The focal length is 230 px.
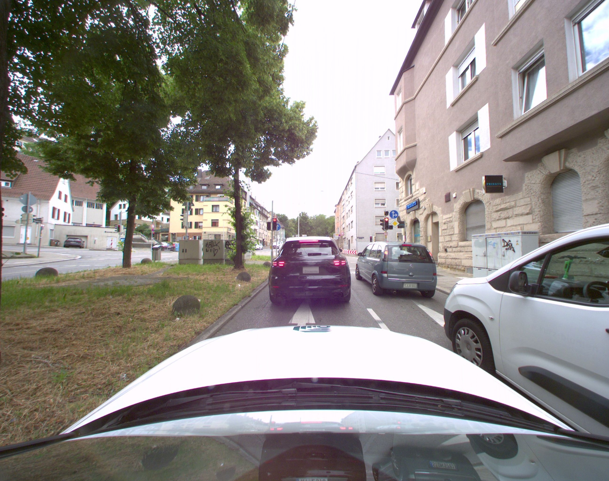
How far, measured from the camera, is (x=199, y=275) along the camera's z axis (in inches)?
348

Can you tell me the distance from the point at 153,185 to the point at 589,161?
44.0 feet

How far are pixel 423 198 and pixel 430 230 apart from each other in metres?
1.98

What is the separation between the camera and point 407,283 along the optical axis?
20.1 ft

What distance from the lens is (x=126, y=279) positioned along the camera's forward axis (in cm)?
767

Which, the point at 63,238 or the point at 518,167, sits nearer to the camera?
the point at 518,167

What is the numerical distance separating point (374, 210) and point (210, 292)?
3339 centimetres

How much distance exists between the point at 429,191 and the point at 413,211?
6.79 feet

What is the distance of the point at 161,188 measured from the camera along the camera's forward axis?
30.9ft

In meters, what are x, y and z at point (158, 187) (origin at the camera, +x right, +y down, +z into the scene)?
(-5.94, -2.00, 8.98)

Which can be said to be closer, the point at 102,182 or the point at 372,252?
the point at 372,252

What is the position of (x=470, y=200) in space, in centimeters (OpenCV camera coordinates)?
(700, -164, 988)

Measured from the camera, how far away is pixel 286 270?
511 cm

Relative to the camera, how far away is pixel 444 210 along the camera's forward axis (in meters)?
11.8

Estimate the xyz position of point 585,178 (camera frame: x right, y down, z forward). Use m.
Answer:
(6.83, -1.48, 5.63)

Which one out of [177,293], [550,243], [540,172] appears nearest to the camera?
[550,243]

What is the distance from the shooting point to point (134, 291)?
5.27m

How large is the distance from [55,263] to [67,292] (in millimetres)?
13162

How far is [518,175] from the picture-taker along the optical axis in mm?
7518

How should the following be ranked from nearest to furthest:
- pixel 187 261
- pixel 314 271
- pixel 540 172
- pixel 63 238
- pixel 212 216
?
pixel 314 271
pixel 540 172
pixel 187 261
pixel 63 238
pixel 212 216

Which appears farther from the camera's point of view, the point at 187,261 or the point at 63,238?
the point at 63,238

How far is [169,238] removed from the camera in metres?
50.4

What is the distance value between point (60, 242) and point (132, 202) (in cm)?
3696
